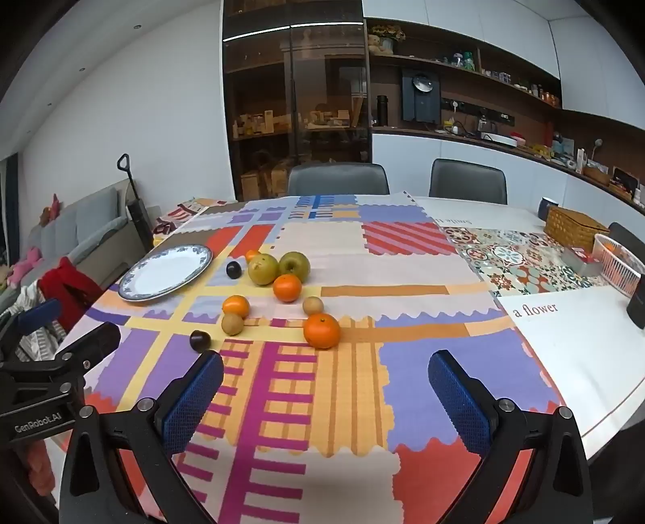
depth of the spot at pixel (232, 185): 140.7 cm.
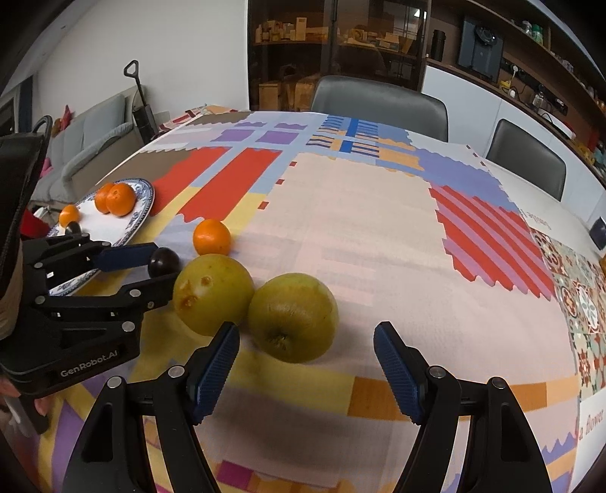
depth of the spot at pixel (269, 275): 17.4 cm.
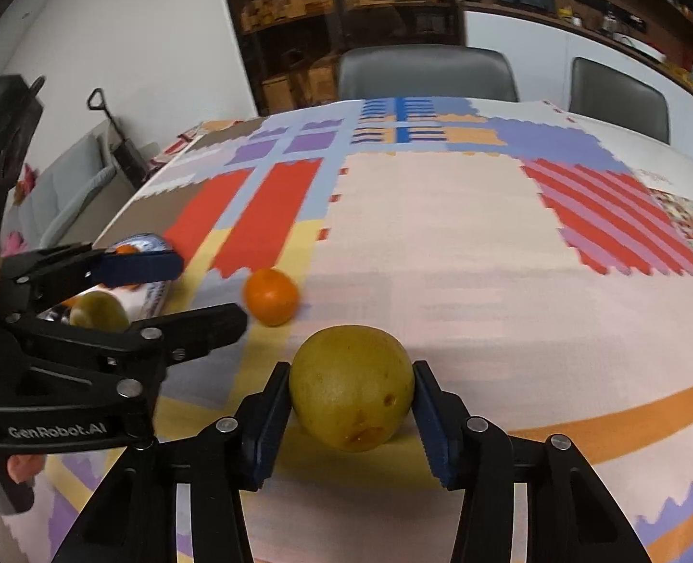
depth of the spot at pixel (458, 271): 17.7 cm.
